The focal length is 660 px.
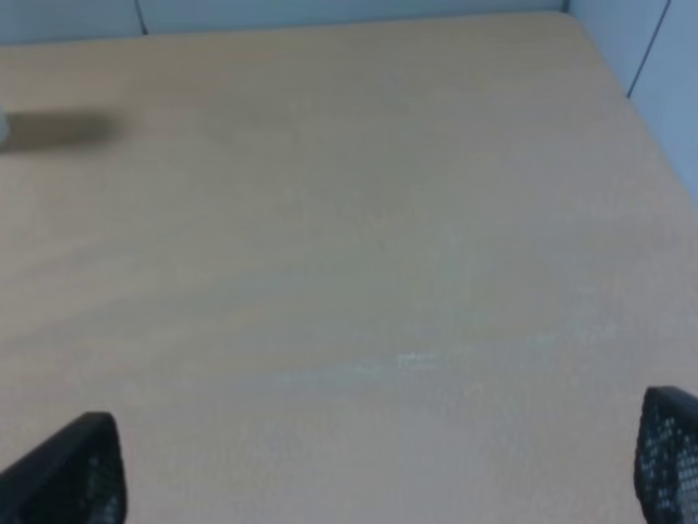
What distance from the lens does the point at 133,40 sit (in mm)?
675

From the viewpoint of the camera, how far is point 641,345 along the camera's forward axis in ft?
1.478

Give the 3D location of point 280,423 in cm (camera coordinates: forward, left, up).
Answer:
(40.3, 4.3, -9.7)

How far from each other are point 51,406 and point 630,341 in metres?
0.374

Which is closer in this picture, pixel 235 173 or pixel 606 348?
pixel 606 348

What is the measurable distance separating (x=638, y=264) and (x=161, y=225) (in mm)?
359

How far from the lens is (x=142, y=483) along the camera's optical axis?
376mm

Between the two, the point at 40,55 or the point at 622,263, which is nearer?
the point at 622,263

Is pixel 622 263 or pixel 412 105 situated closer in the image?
pixel 622 263

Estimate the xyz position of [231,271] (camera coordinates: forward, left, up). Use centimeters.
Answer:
(47.9, 8.6, -0.6)

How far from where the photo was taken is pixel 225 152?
0.564m

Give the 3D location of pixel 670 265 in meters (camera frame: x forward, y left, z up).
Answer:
(0.499, -0.237, -0.002)

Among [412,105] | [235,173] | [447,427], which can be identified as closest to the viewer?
[447,427]

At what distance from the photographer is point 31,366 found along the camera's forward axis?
0.422 meters

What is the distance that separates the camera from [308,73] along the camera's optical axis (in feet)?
2.125

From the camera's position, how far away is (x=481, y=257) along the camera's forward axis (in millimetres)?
497

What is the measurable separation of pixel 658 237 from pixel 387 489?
0.297 m

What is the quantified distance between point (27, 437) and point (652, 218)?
0.470 meters

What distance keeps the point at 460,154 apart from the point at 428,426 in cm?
26.2

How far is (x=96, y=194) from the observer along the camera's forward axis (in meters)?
0.524

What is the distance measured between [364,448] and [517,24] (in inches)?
20.47

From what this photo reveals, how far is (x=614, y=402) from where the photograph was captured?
1.380ft

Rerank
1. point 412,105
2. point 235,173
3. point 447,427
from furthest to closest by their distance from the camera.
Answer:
point 412,105 → point 235,173 → point 447,427
